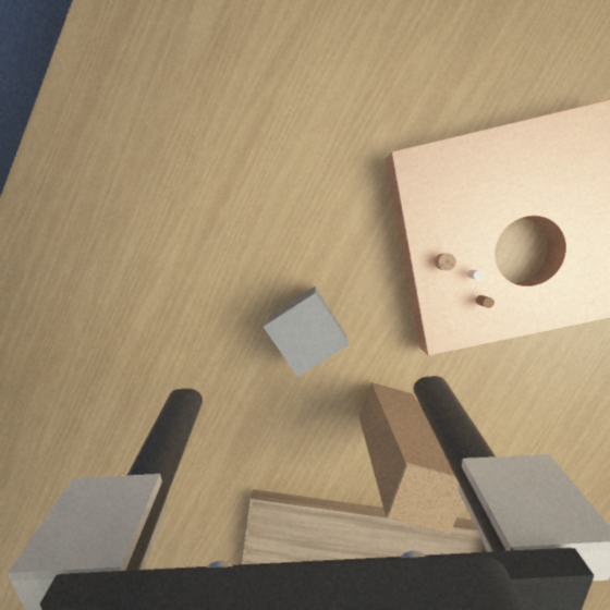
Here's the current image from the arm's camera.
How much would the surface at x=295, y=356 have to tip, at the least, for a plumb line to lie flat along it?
90°
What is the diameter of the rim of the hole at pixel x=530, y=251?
5.1 centimetres
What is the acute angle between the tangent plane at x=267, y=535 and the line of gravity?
90°
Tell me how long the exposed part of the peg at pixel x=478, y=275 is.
1.1 centimetres
